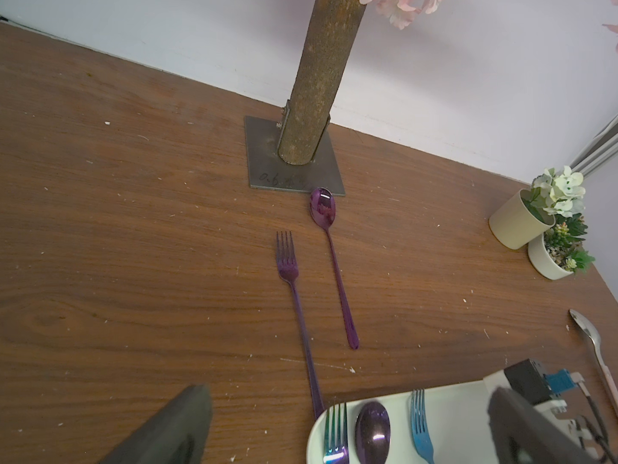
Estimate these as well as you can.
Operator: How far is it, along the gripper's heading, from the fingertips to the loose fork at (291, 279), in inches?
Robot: 9.1 in
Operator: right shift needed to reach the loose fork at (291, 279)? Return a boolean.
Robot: false
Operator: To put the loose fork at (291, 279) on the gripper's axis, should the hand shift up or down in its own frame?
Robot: down
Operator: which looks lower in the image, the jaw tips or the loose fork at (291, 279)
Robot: the jaw tips
